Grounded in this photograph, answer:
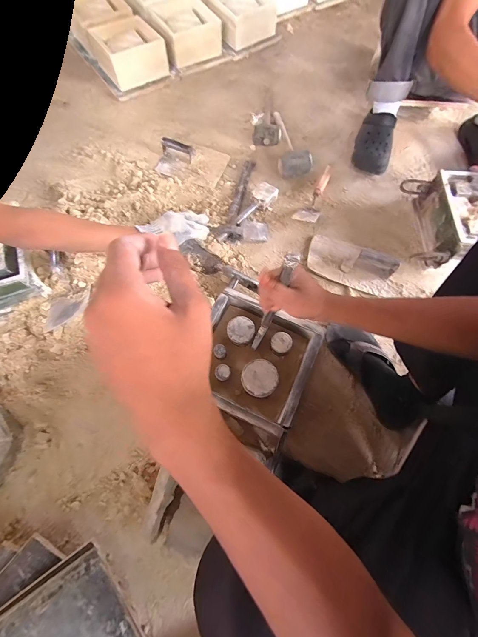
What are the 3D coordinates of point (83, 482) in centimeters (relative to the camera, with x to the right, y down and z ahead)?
(-33.7, 35.5, 59.4)

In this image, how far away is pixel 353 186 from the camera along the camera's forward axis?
88.0 cm

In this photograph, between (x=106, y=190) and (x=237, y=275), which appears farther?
(x=106, y=190)

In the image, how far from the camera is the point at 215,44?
3.323ft

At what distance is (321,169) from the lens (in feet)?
2.923

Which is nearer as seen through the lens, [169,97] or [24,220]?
[24,220]

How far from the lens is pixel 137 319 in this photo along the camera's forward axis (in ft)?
0.531

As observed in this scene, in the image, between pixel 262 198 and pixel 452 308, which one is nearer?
pixel 452 308

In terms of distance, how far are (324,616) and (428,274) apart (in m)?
0.839

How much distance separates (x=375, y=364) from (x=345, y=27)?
139.6cm

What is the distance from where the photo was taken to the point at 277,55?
1066mm

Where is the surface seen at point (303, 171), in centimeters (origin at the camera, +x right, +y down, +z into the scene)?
(20.5, -47.0, 87.9)

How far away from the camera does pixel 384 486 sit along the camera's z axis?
0.431m

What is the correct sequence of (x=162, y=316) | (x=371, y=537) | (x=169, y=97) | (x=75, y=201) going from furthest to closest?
(x=169, y=97) → (x=75, y=201) → (x=371, y=537) → (x=162, y=316)

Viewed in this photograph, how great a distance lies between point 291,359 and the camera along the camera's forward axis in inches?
24.42

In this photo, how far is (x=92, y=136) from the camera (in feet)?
2.947

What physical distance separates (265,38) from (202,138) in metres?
0.527

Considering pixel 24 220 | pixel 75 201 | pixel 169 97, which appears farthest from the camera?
pixel 169 97

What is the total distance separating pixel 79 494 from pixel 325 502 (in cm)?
50.8

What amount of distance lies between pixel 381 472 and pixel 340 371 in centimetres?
23.1

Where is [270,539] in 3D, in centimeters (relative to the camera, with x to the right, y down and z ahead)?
(2.0, 14.0, 17.4)

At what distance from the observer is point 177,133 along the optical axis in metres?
0.916

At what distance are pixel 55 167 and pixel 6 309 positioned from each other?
46.5 centimetres
